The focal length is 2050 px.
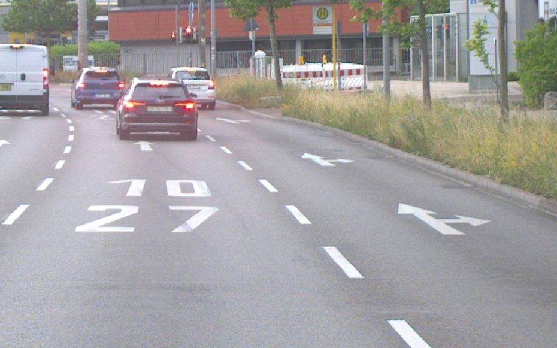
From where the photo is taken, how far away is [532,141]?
32667 millimetres

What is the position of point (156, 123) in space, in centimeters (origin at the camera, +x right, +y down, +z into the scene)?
(-271, -112, 4568)

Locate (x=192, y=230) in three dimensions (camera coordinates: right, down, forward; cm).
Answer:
(-91, 59, 2169)

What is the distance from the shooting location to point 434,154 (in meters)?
37.8

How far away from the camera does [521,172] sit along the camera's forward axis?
29.9 m

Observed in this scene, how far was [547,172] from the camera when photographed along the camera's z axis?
93.2 feet

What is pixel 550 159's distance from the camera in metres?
29.2

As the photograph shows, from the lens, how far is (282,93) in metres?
73.3

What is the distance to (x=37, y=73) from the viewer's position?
63545 mm

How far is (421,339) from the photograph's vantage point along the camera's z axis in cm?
1283

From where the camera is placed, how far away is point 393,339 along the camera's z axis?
12.8 meters
